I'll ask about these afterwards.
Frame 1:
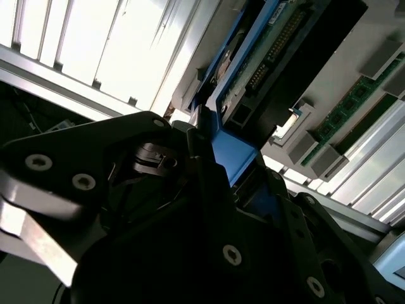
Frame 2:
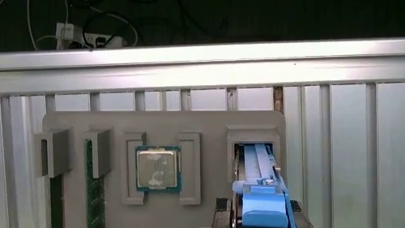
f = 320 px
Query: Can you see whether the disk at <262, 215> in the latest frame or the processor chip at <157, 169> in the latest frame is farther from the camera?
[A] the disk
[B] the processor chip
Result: [B] the processor chip
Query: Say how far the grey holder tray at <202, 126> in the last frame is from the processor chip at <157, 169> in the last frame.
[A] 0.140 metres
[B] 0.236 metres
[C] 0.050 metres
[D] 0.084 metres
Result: [C] 0.050 metres
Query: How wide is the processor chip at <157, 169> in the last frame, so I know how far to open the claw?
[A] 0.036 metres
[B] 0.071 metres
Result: [A] 0.036 metres
